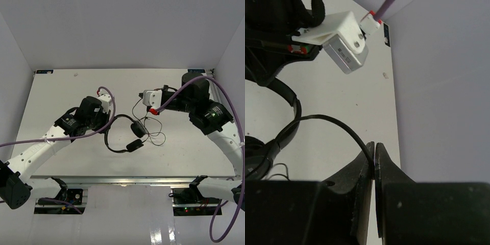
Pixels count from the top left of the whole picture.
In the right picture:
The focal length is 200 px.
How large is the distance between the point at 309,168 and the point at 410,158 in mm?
387

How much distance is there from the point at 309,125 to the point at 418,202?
0.532 m

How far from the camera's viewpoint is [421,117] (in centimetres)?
73.4

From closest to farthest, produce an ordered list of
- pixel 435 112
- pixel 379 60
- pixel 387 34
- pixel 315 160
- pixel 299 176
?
1. pixel 299 176
2. pixel 315 160
3. pixel 435 112
4. pixel 379 60
5. pixel 387 34

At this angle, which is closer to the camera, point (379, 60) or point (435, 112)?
point (435, 112)

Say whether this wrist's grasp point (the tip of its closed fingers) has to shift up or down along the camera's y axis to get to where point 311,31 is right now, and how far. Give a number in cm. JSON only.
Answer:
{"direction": "up", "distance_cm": 11.3}

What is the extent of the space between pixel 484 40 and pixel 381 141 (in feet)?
1.532

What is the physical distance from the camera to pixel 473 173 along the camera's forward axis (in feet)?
1.870

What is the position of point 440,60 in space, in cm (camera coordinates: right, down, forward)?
(26.4, -22.5, 70.2)

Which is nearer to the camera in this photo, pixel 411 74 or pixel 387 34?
pixel 411 74

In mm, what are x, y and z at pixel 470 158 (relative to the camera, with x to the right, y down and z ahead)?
(316, 112, 583)

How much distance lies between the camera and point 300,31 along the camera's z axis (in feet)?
0.705

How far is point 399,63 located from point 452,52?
23.5cm

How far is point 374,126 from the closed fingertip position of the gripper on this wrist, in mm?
556

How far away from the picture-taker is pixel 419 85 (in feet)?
2.482

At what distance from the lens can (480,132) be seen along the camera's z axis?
0.574 meters

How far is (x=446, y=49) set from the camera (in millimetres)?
690

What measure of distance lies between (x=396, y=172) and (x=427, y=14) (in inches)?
33.07

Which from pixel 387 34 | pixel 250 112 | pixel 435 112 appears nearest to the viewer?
pixel 250 112

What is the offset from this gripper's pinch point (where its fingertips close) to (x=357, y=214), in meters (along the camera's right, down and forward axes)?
(-0.008, 0.006, -0.095)

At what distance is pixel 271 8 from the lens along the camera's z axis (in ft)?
0.662

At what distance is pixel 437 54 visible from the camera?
714 millimetres

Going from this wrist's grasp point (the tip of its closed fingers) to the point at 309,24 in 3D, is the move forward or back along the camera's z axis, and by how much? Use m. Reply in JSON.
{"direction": "forward", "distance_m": 0.072}

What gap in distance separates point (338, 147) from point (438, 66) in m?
0.455

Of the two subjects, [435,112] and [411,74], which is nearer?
[435,112]

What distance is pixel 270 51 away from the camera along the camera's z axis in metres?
0.230

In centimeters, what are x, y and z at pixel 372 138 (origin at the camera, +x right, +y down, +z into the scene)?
(1.9, 5.5, 68.8)
